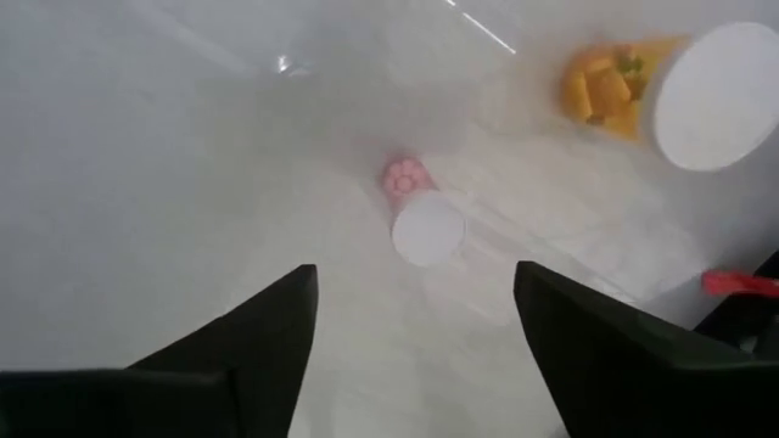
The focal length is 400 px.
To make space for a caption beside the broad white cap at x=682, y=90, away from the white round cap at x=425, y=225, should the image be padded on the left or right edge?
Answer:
right
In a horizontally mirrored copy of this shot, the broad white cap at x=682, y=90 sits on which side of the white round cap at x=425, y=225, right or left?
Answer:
left
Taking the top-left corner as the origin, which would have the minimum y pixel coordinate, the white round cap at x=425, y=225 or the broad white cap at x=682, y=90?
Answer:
the broad white cap
